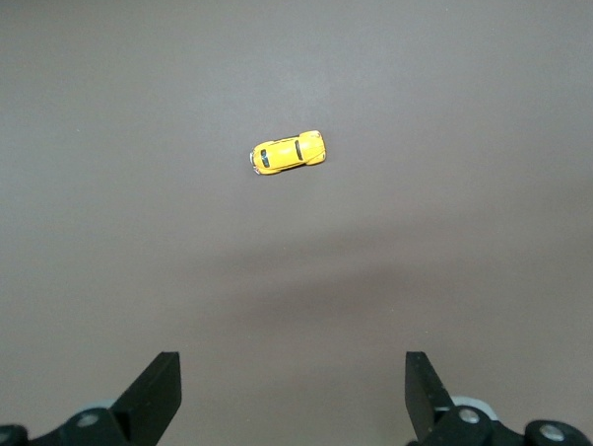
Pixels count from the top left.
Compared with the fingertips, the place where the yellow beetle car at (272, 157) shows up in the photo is higher.
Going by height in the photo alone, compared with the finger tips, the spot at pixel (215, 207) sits higher.
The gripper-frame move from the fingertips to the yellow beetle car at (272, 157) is 6 cm to the left, 11 cm up and 40 cm forward.
